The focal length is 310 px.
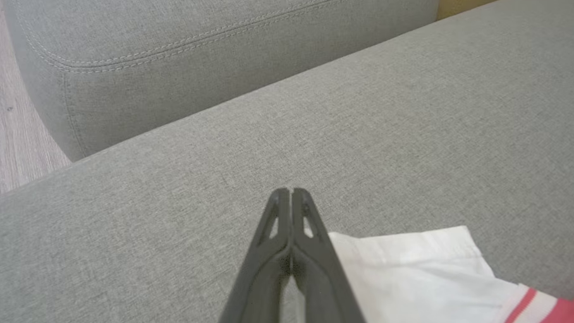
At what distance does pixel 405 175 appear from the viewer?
7.56 inches

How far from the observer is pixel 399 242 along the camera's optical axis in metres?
0.168

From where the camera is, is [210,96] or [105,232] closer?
[105,232]

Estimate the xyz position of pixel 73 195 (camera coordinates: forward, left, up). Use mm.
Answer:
(186, 130, -20)

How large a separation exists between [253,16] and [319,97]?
0.478 ft

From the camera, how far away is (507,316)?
0.144m

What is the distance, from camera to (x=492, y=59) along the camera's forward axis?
26.0 centimetres

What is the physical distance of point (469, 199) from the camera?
7.29 inches

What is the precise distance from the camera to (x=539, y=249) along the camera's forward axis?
171 millimetres

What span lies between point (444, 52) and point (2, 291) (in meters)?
0.344

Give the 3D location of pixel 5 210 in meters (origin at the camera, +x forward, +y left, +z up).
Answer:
(0.181, 0.170, -0.030)

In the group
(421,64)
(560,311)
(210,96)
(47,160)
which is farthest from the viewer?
(47,160)

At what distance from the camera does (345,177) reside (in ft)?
0.624

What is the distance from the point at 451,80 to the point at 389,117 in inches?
2.77

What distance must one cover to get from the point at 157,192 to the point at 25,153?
565 mm

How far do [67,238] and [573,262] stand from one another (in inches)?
11.33

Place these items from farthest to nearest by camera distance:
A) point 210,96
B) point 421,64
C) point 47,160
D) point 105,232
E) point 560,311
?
point 47,160 → point 210,96 → point 421,64 → point 105,232 → point 560,311

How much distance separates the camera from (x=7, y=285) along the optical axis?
153 mm

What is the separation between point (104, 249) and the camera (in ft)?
0.537

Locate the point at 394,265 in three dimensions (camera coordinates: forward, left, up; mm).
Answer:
(161, -57, -55)

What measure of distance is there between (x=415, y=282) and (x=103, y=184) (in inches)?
7.42

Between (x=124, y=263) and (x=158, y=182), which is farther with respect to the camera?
(x=158, y=182)

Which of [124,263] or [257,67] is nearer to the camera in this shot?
[124,263]
